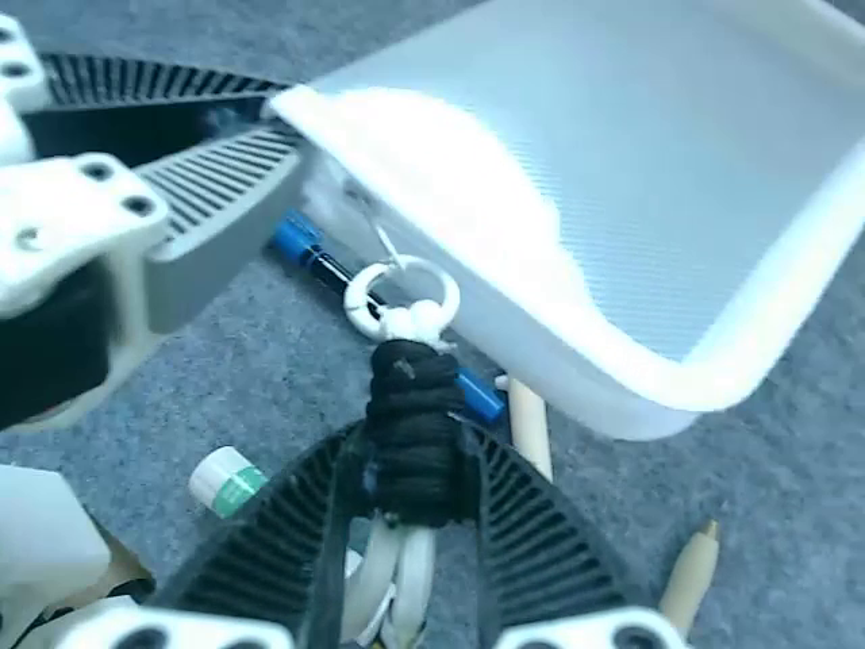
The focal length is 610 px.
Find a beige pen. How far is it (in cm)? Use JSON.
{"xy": [692, 573], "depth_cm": 18.9}
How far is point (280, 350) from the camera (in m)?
0.243
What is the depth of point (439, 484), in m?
0.111
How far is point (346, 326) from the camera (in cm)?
24.2
